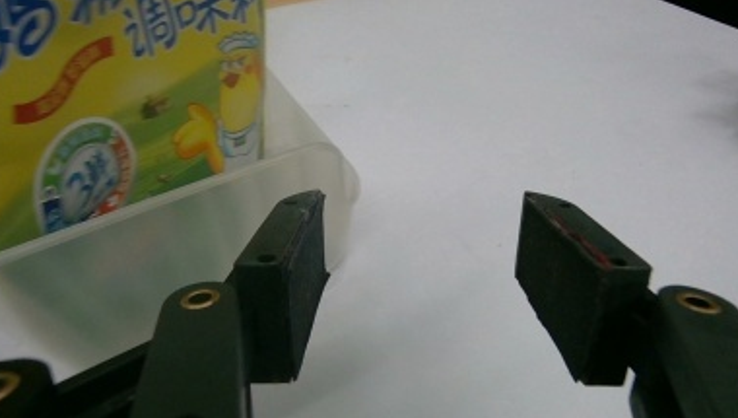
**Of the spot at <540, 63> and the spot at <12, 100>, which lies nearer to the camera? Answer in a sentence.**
Between the spot at <540, 63> and the spot at <12, 100>, the one closer to the camera is the spot at <12, 100>.

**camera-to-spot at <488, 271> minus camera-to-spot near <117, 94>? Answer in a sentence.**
Depth-wise, the spot at <488, 271> exceeds the spot near <117, 94> by 81 millimeters.

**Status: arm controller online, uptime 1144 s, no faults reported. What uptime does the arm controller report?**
The arm controller reports an uptime of 1144 s.

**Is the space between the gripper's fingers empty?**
Yes, there is nothing held between the gripper's fingers.

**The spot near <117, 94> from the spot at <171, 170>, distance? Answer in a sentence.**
The distance of the spot near <117, 94> from the spot at <171, 170> is about 37 millimeters.

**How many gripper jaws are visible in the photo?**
There are two gripper jaws visible.

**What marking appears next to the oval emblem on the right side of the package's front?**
A yellow cartoon chick-like character wearing a chef's hat is printed there.

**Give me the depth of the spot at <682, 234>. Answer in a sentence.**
The spot at <682, 234> appears at a camera distance of 244 millimeters.

